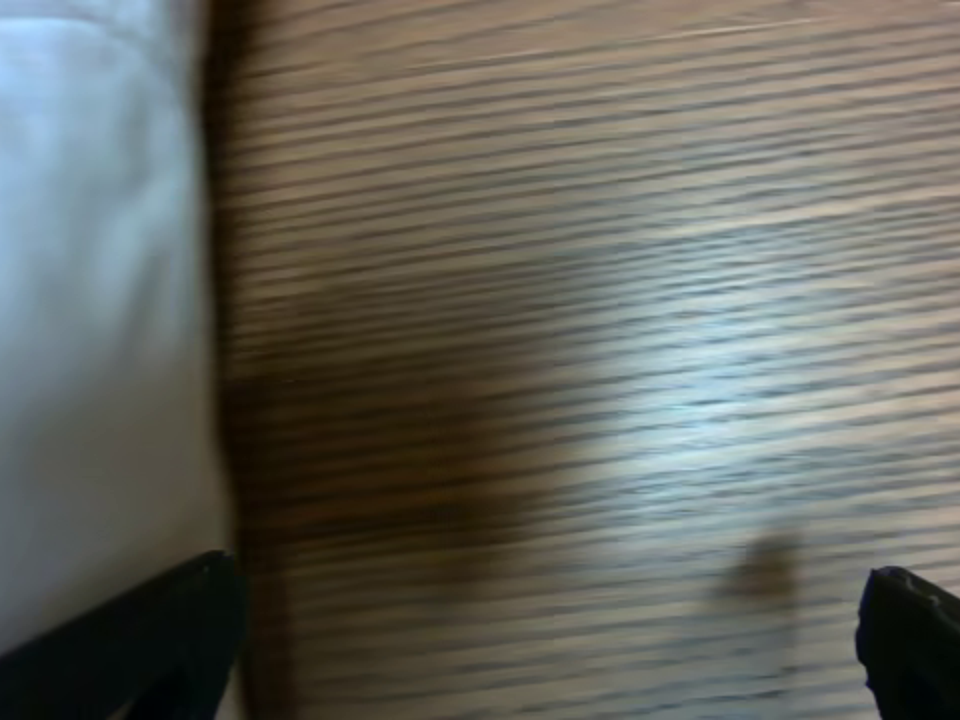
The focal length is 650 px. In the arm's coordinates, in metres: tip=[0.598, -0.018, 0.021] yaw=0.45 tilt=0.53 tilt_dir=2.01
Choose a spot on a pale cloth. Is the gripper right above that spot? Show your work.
Pale cloth: at (71, 493)
Where the gripper would land: (550, 555)
Error right in the image ≈ -0.088 m
Error up in the image ≈ 0.010 m
Image right, in the arm's axes = (cos(yaw), sin(yaw)) = (cos(0.45), sin(0.45)) = (0.900, 0.435)
Image up, in the arm's axes = (-sin(yaw), cos(yaw)) = (-0.435, 0.900)
Move = error right · image right + error up · image up = -0.088 · (0.900, 0.435) + 0.010 · (-0.435, 0.900) = (-0.084, -0.029) m
Target = tip + move = (0.598, -0.018) + (-0.084, -0.029) = (0.514, -0.047) m
Distance to move = √((-0.084)² + (-0.029)²) = 0.089 m
Lined up (within 0.02 m)? 0.089 ≥ 0.02, so no
